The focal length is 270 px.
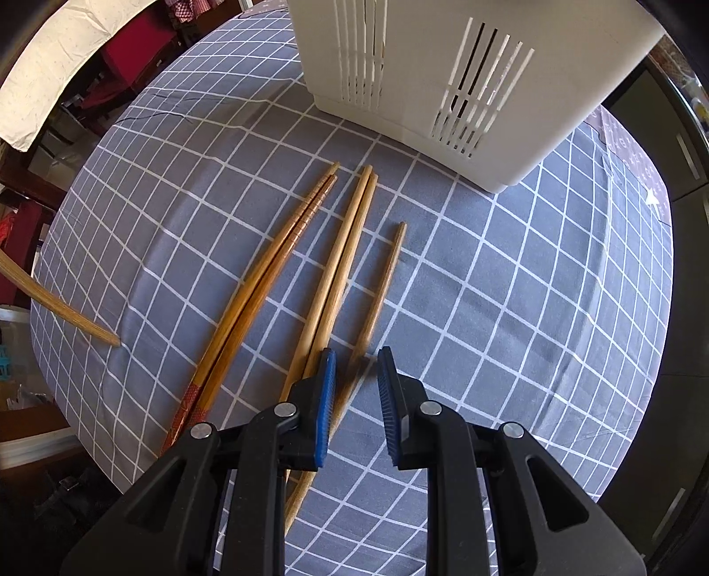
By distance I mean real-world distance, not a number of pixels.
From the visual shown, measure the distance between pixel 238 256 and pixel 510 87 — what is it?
0.488 feet

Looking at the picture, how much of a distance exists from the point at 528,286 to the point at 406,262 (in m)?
0.073

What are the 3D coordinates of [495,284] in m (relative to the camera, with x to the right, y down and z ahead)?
(0.076, -0.004, 0.131)

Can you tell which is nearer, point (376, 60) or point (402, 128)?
point (376, 60)

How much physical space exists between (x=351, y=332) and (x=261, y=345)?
0.046 metres

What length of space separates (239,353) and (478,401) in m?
0.126

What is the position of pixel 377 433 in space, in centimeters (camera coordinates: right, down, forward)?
(1.3, 7.1, 12.3)

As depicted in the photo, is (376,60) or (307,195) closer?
(376,60)

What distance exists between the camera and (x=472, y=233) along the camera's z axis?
0.443ft

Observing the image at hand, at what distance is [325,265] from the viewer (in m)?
0.134

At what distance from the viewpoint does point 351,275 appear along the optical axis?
0.134 meters

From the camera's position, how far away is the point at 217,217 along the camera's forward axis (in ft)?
0.460

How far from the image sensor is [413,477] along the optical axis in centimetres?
11.9

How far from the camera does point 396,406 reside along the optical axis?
0.250 feet

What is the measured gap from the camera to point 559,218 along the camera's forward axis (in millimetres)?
135

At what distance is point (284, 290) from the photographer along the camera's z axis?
0.134m

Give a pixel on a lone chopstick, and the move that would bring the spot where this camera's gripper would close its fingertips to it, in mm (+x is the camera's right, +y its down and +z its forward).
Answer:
[381, 293], offset (13, -36, 2)

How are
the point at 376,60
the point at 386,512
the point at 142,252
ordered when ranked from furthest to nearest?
the point at 142,252, the point at 386,512, the point at 376,60
